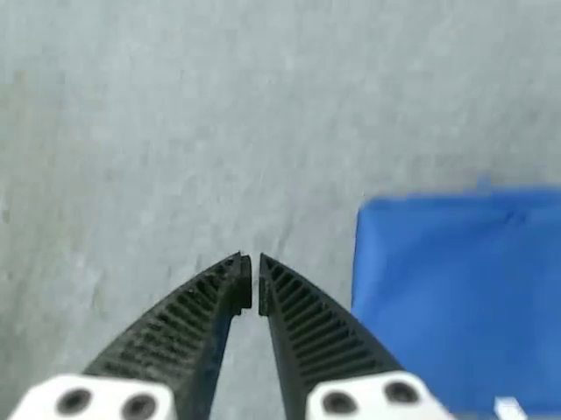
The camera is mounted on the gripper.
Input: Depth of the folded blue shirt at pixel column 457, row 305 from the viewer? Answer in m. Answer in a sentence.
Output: Its depth is about 0.281 meters.
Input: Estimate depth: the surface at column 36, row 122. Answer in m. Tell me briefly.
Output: Close to 0.310 meters.
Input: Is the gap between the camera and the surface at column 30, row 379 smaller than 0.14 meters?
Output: No.
